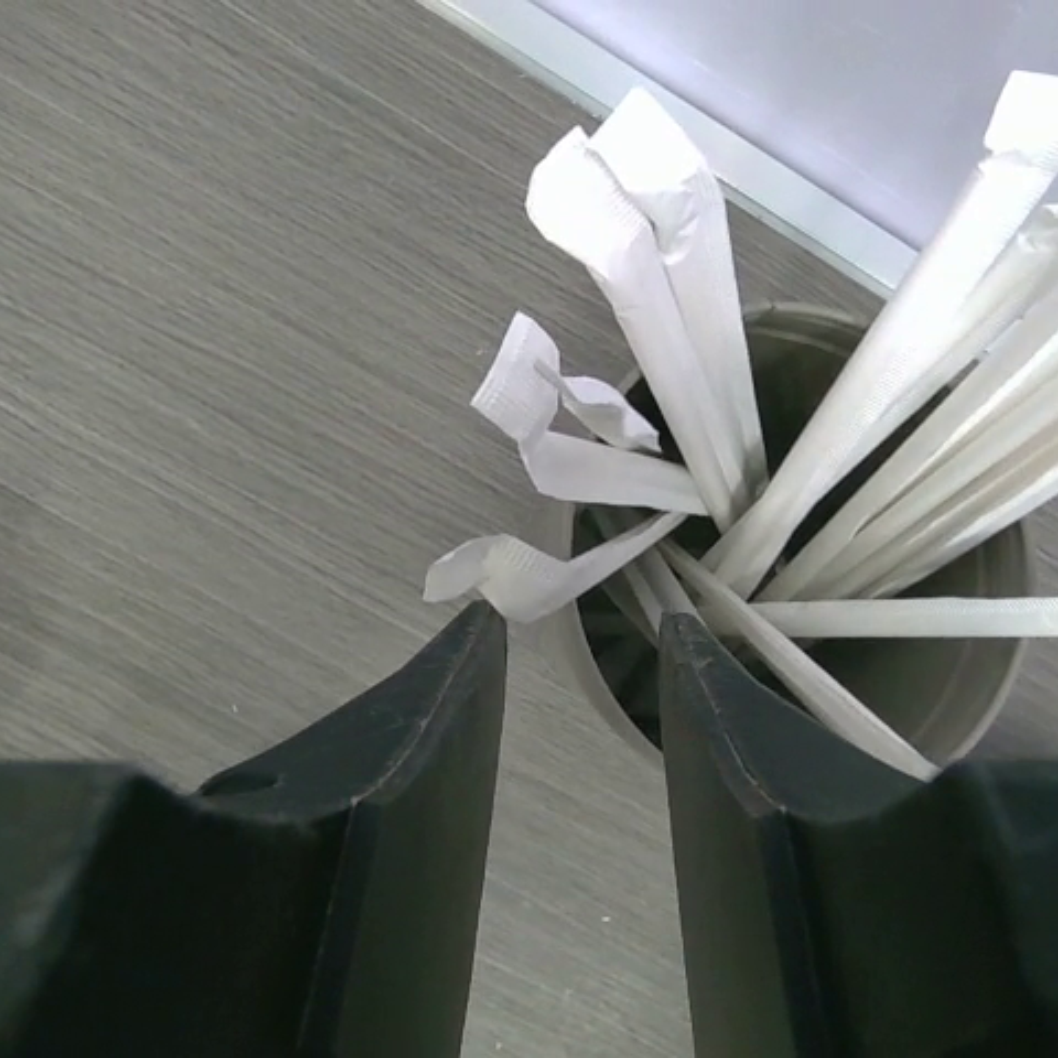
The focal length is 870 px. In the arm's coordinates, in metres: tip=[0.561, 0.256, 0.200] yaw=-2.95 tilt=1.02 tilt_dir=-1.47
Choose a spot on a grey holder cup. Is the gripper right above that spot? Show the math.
Grey holder cup: pixel (935, 688)
Going straight down, the gripper lands at: (515, 642)
Gap right in the picture: about 0.089 m
Gap up in the picture: about -0.011 m
Picture right, in the arm's axes = (cos(yaw), sin(yaw)) = (cos(-2.95), sin(-2.95)) = (-0.982, -0.190)
Picture up, in the arm's axes = (-sin(yaw), cos(yaw)) = (0.190, -0.982)
Move = gap right * picture right + gap up * picture up = 0.089 * (-0.982, -0.190) + (-0.011) * (0.190, -0.982) = (-0.089, -0.006) m
Target = tip + move = (0.561, 0.256) + (-0.089, -0.006) = (0.472, 0.250) m
Distance to move = sqrt((-0.089)^2 + (-0.006)^2) = 0.089 m
Lined up (within 0.02 m)? 0.089 >= 0.02, so no
